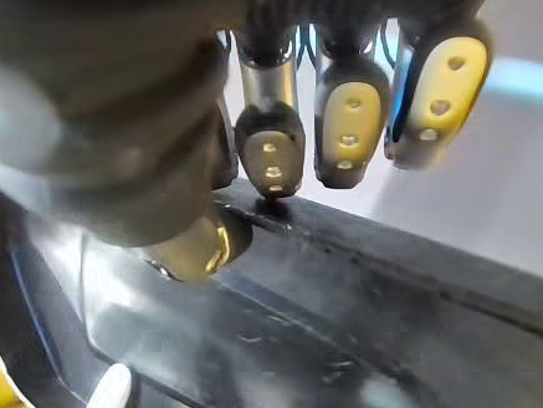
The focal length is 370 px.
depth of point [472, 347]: 13.0 cm
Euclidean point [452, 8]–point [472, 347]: 11.6 cm
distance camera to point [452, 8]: 6.7 cm
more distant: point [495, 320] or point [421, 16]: point [495, 320]
